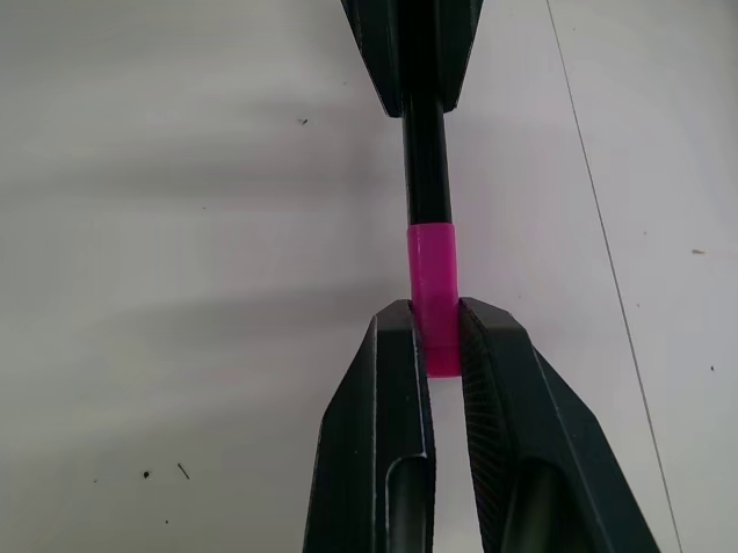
camera range to pixel <82, 336> (cm): 14
pixel <288, 282> depth from viewpoint (cm): 17
pixel <181, 307> depth estimate (cm): 15
straight-line distance pixel <167, 413> to pixel <288, 282> (cm): 6
closest to lens, pixel <167, 413> or pixel <431, 363>: pixel <431, 363>
measured depth of pixel <409, 165> (cm): 11
